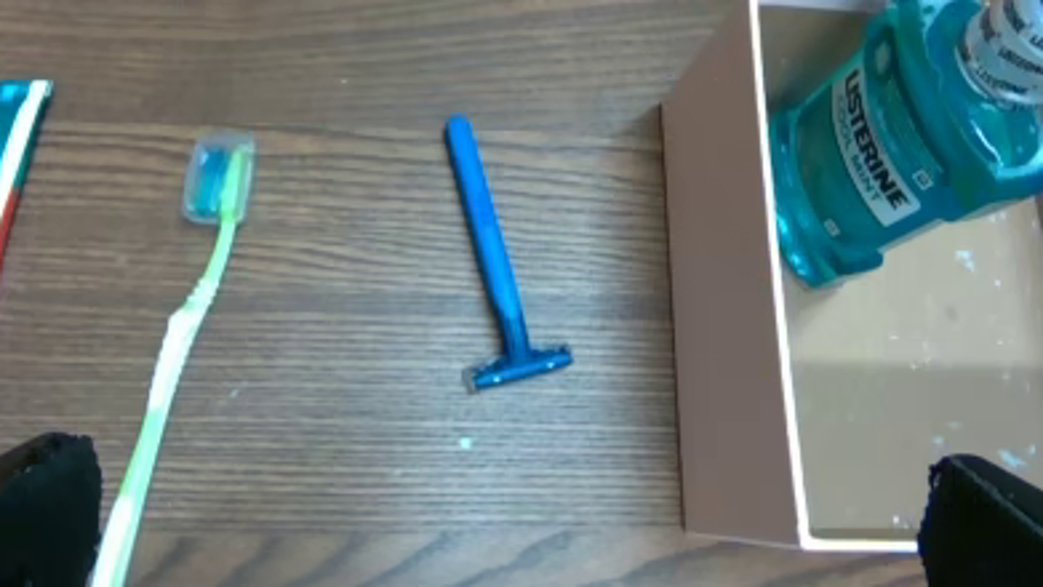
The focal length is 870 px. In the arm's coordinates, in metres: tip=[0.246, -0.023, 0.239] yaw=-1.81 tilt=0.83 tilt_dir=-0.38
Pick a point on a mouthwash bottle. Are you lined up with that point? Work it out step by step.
Mouthwash bottle: pixel (910, 148)
Spot straight below the gripper: (403, 502)
Gap right in the image ≈ 0.145 m
Gap up in the image ≈ 0.103 m
Image right, in the arm's axes = (cos(yaw), sin(yaw)) = (cos(-1.81), sin(-1.81)) = (-0.237, -0.972)
Image up, in the arm's axes = (-sin(yaw), cos(yaw)) = (0.972, -0.237)
Move = gap right × image right + gap up × image up = 0.145 × (-0.237, -0.972) + 0.103 × (0.972, -0.237) = (0.066, -0.165) m
New position = tip + move = (0.246, -0.023) + (0.066, -0.165) = (0.312, -0.188) m
Distance to move = √(0.066² + (-0.165)²) = 0.178 m
Lined up (within 0.02 m)? 0.178 ≥ 0.02, so no
